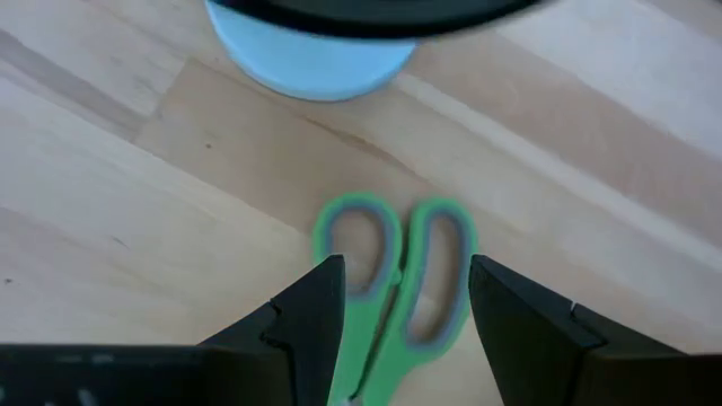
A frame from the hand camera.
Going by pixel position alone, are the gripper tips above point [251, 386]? Yes.
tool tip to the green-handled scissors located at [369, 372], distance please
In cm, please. 7.0 cm.
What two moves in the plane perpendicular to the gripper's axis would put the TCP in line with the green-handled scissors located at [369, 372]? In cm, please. 0.8 cm left; 6.5 cm down.
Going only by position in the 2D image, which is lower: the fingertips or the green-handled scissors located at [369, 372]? The green-handled scissors located at [369, 372].
